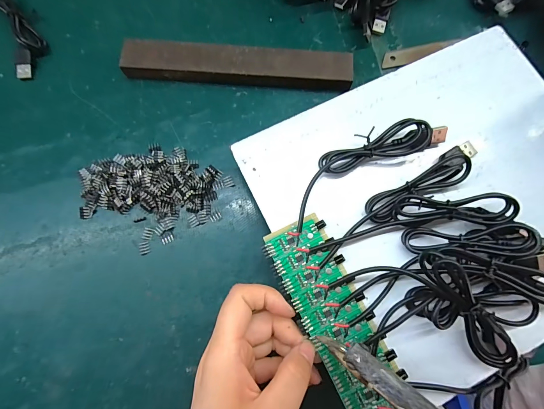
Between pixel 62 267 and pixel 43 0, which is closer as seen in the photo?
pixel 62 267

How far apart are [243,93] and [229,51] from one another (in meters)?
0.038

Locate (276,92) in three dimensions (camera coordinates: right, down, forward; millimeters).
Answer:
(5, -105, 270)

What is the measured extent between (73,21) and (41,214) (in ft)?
0.642

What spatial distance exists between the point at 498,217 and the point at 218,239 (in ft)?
0.665

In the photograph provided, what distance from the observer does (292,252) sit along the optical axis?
203mm

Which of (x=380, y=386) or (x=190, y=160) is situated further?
(x=190, y=160)

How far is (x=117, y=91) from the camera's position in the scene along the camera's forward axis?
0.270 meters

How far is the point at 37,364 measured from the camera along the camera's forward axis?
0.702ft

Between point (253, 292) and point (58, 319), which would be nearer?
point (253, 292)

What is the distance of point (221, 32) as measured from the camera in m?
0.285

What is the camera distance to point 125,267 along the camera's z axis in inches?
9.18

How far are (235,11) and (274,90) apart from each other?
0.099 meters

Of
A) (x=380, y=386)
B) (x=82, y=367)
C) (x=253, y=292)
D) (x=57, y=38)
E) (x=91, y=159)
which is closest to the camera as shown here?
(x=380, y=386)

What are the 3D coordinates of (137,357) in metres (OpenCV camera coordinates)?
(-0.101, 0.115, 0.217)

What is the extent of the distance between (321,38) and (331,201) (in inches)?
6.90

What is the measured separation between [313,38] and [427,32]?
0.114 meters

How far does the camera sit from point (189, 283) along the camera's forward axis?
23.0 cm

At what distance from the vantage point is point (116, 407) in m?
0.209

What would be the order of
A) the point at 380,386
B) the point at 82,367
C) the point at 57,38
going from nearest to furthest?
1. the point at 380,386
2. the point at 82,367
3. the point at 57,38

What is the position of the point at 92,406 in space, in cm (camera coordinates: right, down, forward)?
(-13.0, 14.6, 20.9)

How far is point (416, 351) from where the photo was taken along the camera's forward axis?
189 mm

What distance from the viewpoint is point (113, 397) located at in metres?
0.210
